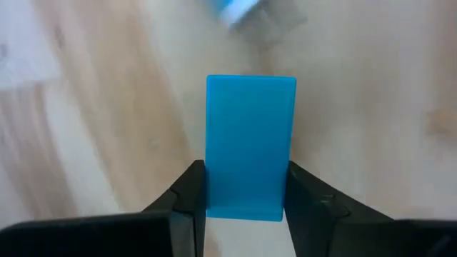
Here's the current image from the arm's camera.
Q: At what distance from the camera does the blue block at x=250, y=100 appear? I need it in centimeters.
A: about 8.8 centimeters
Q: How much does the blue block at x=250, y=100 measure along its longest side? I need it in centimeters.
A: about 5.8 centimeters
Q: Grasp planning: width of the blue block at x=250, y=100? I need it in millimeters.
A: about 33 millimeters
